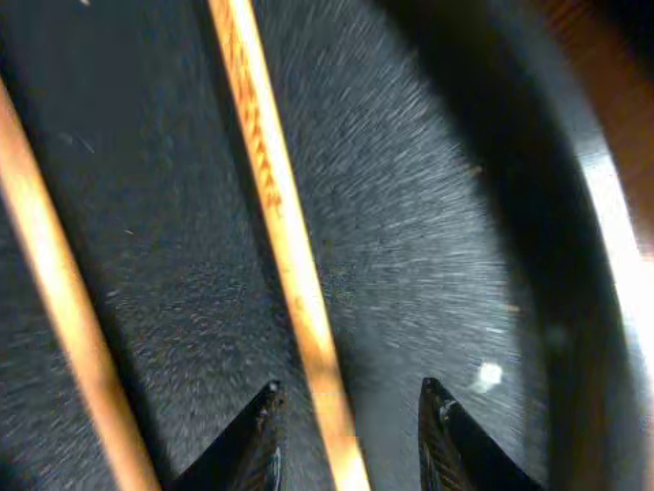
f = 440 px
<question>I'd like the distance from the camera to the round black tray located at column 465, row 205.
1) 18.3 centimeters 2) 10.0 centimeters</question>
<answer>2) 10.0 centimeters</answer>
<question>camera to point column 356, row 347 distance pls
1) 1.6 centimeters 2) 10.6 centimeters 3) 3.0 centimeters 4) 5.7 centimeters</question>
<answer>2) 10.6 centimeters</answer>
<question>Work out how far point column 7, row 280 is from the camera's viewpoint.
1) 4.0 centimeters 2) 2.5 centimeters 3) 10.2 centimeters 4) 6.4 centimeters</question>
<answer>3) 10.2 centimeters</answer>
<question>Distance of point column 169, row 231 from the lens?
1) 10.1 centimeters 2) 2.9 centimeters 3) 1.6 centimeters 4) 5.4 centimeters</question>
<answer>1) 10.1 centimeters</answer>
